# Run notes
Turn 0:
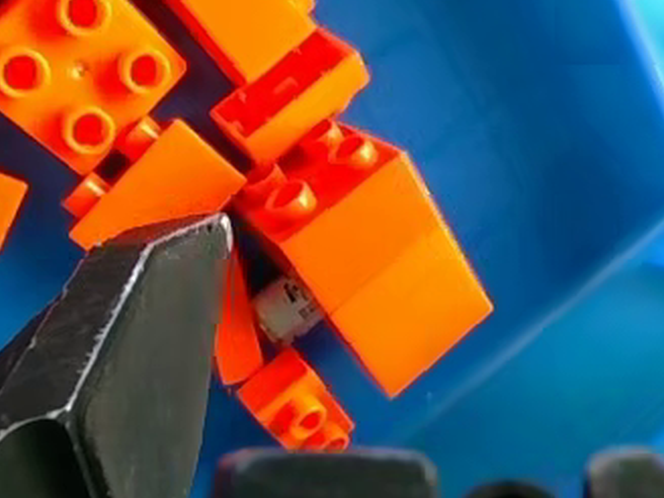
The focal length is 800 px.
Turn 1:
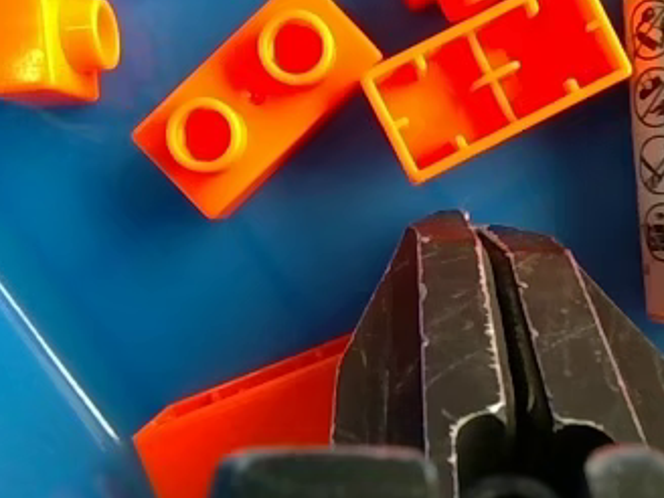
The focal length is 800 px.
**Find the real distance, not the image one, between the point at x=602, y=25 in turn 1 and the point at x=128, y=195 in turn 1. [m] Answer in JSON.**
{"answer_m": 0.068}

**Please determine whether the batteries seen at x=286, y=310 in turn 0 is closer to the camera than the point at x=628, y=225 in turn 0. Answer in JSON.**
{"answer": true}

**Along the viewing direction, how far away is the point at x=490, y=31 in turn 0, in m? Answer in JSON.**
{"answer_m": 0.190}

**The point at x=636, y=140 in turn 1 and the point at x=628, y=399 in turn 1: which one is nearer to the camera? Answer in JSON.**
{"answer": "point at x=628, y=399 in turn 1"}

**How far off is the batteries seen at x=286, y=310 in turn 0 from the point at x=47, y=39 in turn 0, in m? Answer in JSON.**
{"answer_m": 0.069}

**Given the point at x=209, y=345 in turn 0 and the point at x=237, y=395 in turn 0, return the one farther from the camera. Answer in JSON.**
{"answer": "point at x=237, y=395 in turn 0"}

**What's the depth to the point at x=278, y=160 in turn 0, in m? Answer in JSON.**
{"answer_m": 0.164}

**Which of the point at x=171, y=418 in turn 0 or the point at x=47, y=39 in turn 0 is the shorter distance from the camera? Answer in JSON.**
{"answer": "point at x=171, y=418 in turn 0"}

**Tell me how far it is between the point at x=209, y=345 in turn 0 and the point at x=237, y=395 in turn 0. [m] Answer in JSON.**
{"answer_m": 0.077}

